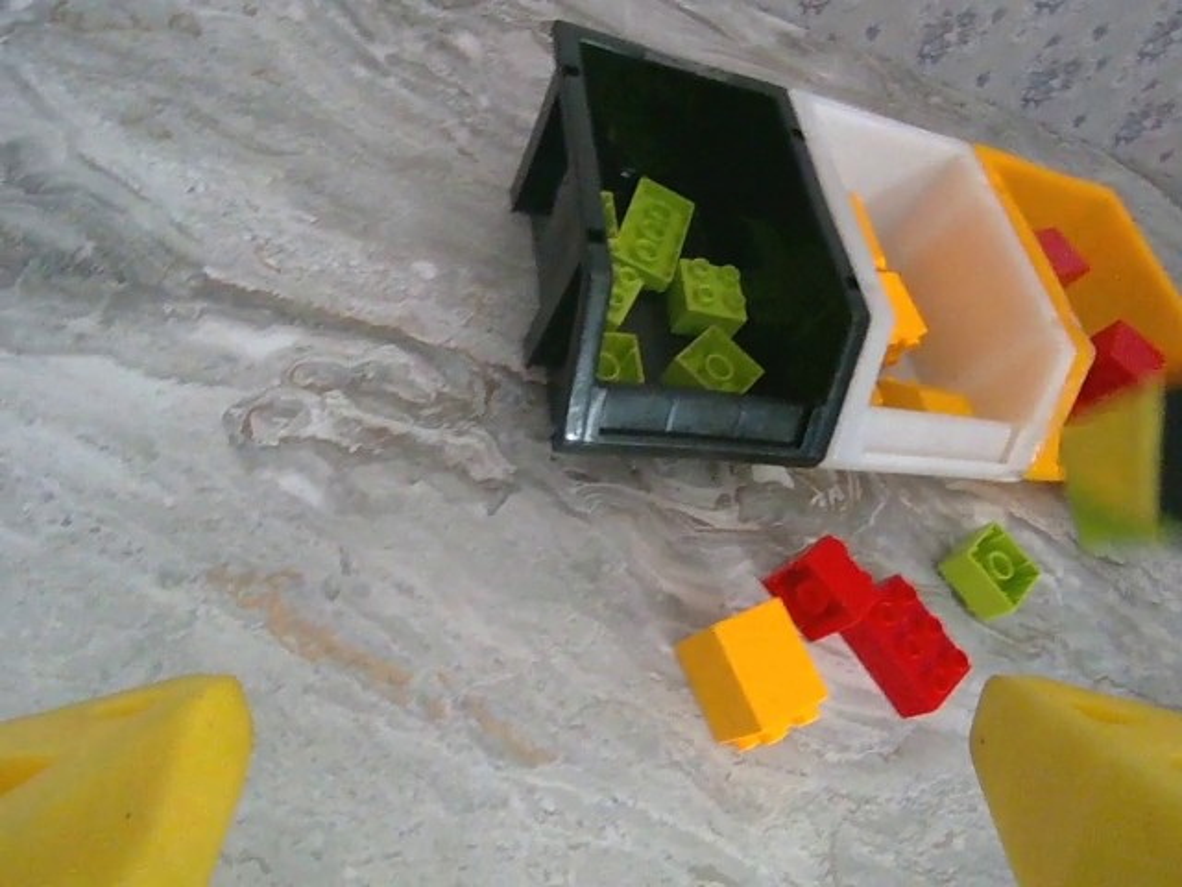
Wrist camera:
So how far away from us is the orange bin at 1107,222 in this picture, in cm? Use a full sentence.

The estimated depth of the orange bin at 1107,222 from the camera is 42.9 cm.

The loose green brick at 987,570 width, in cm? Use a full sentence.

The real-world width of the loose green brick at 987,570 is close to 3.9 cm.

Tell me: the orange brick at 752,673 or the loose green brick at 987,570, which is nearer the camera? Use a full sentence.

Comparing how far the orange brick at 752,673 and the loose green brick at 987,570 are from the camera, the nearer is the orange brick.

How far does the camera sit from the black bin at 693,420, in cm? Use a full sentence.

The z-distance from the camera to the black bin at 693,420 is 28.1 cm.

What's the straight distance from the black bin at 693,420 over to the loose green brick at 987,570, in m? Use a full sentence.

Between the black bin at 693,420 and the loose green brick at 987,570, the distance is 0.163 m.

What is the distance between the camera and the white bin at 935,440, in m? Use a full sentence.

The white bin at 935,440 has a depth from the camera of 0.326 m.

